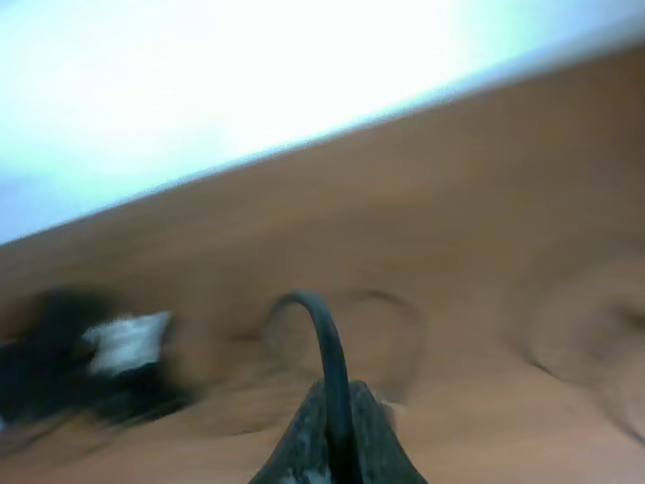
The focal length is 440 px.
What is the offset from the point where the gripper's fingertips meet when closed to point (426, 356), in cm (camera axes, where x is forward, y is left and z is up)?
(42.0, -12.0, -10.2)

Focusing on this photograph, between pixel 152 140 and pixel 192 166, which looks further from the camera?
pixel 192 166

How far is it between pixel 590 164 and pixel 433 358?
0.315 meters

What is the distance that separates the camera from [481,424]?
1.536 feet

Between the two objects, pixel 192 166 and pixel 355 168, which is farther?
pixel 192 166

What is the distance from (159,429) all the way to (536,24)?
772 mm

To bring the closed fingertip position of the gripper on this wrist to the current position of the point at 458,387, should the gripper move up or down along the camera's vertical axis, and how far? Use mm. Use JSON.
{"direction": "down", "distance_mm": 132}

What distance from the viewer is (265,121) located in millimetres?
696

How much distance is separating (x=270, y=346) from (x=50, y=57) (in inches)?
17.79

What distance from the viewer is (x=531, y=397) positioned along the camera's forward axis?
1.512 ft

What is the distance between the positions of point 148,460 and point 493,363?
0.462 meters

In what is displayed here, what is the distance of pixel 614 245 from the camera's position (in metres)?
0.487

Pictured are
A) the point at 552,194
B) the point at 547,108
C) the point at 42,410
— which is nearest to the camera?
the point at 42,410

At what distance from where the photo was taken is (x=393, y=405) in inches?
19.97

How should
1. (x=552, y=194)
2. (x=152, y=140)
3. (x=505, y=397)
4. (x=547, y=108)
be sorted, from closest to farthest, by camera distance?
(x=505, y=397)
(x=552, y=194)
(x=547, y=108)
(x=152, y=140)

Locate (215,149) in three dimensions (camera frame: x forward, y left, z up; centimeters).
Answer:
(73.5, 17.7, 15.3)

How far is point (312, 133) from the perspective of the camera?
2.304 ft

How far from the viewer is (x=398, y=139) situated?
2.109 feet

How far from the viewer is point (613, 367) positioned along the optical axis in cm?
44.4

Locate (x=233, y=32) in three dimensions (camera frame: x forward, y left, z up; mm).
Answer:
(552, 112, 263)

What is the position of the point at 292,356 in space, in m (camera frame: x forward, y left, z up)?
(0.572, 0.039, -0.150)

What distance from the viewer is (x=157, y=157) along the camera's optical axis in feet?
2.393

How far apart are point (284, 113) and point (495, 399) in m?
0.501

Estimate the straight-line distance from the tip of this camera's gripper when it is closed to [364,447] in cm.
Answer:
3.1

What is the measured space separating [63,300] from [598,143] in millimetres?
655

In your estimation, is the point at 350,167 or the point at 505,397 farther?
the point at 350,167

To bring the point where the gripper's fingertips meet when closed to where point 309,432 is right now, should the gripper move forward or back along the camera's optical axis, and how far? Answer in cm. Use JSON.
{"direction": "back", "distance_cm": 2.6}
